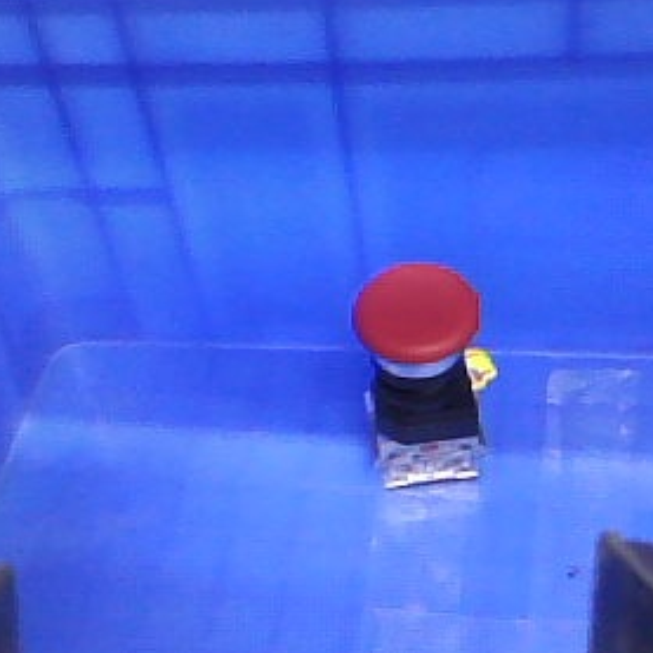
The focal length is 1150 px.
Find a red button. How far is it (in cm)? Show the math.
Location: (416, 312)
Opposite edges: (354, 314), (479, 314)
Apparent size = 479 - 354 = 125 px
True size ≈ 3.7 cm
Distance from the camera = focal length × true size / apparent size = 1150 × 3.7 / 125 = 34.0 cm
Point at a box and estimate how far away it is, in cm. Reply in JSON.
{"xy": [1, 300], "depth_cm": 41.1}
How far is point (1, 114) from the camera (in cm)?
37.5
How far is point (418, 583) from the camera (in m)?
0.36
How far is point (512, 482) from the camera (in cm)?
38.2
